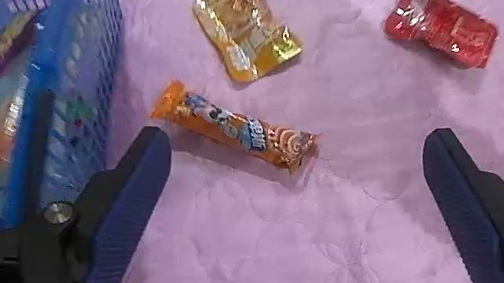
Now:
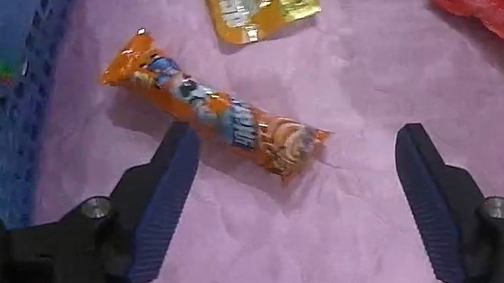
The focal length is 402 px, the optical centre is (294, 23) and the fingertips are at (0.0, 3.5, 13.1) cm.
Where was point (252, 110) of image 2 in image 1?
[261, 123]
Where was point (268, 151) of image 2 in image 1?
[276, 150]
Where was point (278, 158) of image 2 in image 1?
[283, 154]
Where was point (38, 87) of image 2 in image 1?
[103, 129]
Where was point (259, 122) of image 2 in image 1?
[267, 130]
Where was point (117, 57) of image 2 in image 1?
[159, 99]
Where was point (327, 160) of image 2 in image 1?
[320, 155]
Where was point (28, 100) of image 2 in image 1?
[96, 139]
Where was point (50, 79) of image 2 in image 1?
[108, 123]
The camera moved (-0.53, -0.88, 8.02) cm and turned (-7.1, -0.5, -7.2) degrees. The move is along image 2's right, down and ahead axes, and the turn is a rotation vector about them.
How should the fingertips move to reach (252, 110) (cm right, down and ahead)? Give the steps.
Same point in image 1: (261, 123)
Lens distortion: small
Corrected for the turn = (261, 123) rotated by (7.1, 0.5, 7.2) degrees = (256, 67)
Parallax in y = 67 − 110 = -43 px
Pixels from centre = 67 − 23 = 44 px
Depth = (focal length × move down − pixels from centre × move ahead) ÷ parallax = (402 × (-0.88) − 44 × 8.02) ÷ (-43) = (-353.76 − 352.88) ÷ (-43) = -706.64 ÷ (-43) = 16.4 cm
Right of the camera = (x − centre x) × depth ÷ focal length = (252 − 294) × 16.4 ÷ 402 = -1.7 cm
Down from the camera = (y − centre y) × depth ÷ focal length = (110 − 23) × 16.4 ÷ 402 = 3.5 cm
Offset = (right, down, depth) − fingertips = (-1.7, 3.5, 16.4) − (0.0, 3.5, 13.1) = (-1.7, 0.0, 3.3) cm
Between the fingers? no
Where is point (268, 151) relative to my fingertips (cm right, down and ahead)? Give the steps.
Same point in image 1: (276, 150)
Lens distortion: small
Corrected for the turn = (276, 150) rotated by (7.1, 0.5, 7.2) degrees = (268, 94)
Parallax in y = 94 − 151 = -57 px
Pixels from centre = 94 − 23 = 71 px
Depth = (focal length × move down − pixels from centre × move ahead) ÷ parallax = (402 × (-0.88) − 71 × 8.02) ÷ (-57) = (-353.76 − 569.42) ÷ (-57) = -923.18 ÷ (-57) = 16.2 cm
Right of the camera ≈ -1.1 cm
Down from the camera ≈ 5.4 cm
Offset = (right, down, depth) − fingertips = (-1.1, 5.4, 16.2) − (0.0, 3.5, 13.1) = (-1.1, 1.9, 3.1) cm
Between the fingers? no
